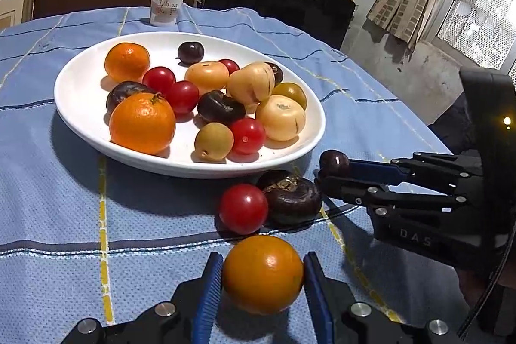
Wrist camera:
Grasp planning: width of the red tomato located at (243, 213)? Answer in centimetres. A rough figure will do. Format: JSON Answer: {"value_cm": 3}
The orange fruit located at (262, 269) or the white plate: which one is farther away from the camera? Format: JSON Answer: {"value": "white plate"}
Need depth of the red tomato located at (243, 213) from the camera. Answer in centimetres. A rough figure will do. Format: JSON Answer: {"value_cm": 15}
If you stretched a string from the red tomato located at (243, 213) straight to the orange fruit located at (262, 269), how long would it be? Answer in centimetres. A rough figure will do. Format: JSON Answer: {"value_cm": 5}
